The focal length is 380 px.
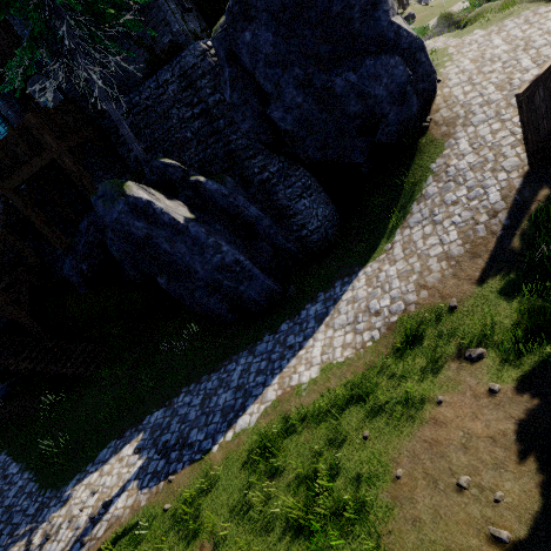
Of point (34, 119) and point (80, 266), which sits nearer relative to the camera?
point (34, 119)

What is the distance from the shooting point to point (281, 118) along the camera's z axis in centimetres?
1238

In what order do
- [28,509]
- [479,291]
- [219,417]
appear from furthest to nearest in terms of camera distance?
1. [28,509]
2. [219,417]
3. [479,291]

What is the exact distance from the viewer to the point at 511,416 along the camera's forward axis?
6384mm

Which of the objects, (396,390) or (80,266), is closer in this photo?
(396,390)

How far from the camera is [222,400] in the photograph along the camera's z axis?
10.9m

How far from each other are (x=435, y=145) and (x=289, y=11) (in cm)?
610

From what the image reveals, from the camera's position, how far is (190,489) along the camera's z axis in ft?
28.7

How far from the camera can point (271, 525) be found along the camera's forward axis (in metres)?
6.99

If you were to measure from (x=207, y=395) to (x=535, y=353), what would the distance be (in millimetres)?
8612

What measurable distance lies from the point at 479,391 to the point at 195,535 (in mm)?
6587

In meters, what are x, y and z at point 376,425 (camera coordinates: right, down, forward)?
(2.11, 3.15, 7.59)

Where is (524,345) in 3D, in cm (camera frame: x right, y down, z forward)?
(496, 142, 734)

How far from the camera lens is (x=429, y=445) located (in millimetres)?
6697

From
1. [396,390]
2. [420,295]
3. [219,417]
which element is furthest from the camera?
[219,417]

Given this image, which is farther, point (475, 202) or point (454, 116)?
point (454, 116)

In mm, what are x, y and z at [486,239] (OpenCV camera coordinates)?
(5369, -887, 9572)

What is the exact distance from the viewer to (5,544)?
35.0 feet

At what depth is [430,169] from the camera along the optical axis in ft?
40.9

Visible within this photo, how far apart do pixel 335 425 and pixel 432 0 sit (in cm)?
6885

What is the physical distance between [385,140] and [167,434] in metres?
12.0

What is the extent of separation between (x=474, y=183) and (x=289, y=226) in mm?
6569

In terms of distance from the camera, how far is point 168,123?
14.9 meters
